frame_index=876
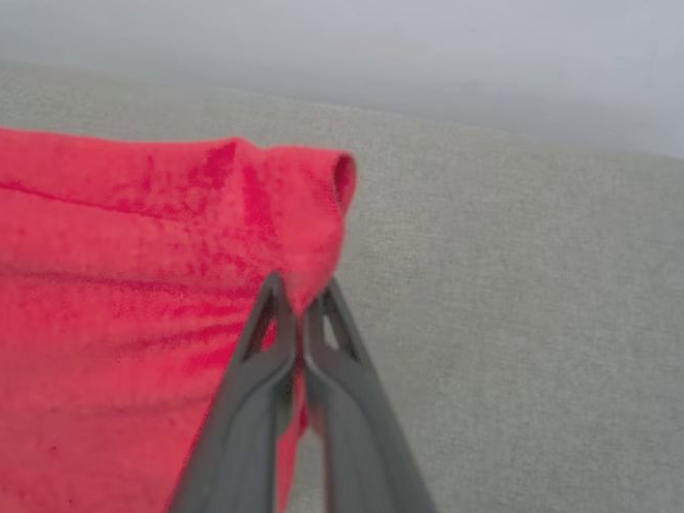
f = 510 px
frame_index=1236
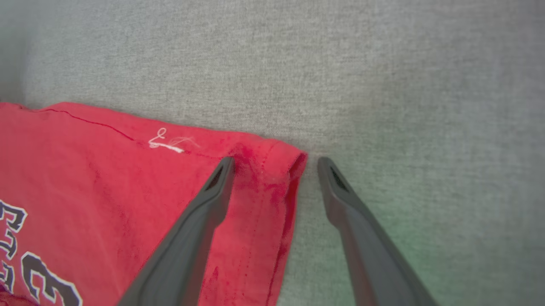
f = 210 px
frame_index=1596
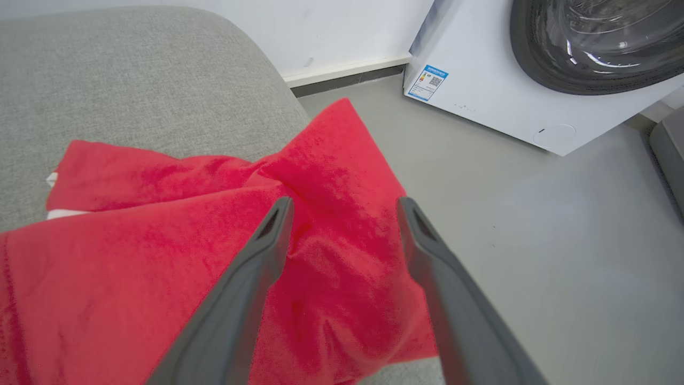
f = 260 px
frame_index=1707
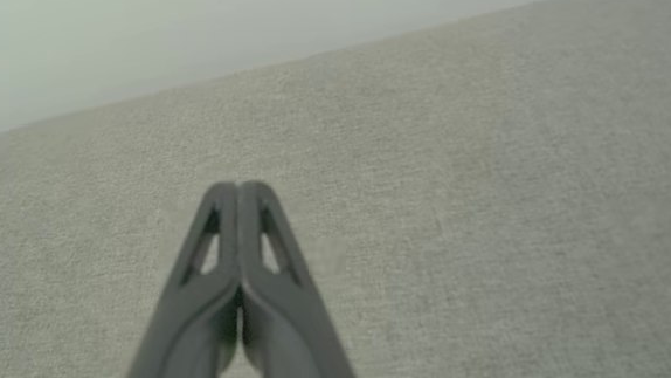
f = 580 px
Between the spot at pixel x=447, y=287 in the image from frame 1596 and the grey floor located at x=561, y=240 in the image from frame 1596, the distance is 102.9 cm.
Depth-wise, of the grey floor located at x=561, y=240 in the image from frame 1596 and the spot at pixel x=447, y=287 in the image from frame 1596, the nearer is the spot at pixel x=447, y=287 in the image from frame 1596.
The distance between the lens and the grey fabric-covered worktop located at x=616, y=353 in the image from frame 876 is 31.7 cm.
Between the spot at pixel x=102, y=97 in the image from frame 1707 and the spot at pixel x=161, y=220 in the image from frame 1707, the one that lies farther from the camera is the spot at pixel x=102, y=97 in the image from frame 1707.
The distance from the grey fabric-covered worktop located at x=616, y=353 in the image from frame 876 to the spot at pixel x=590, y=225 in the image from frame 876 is 9.2 cm.
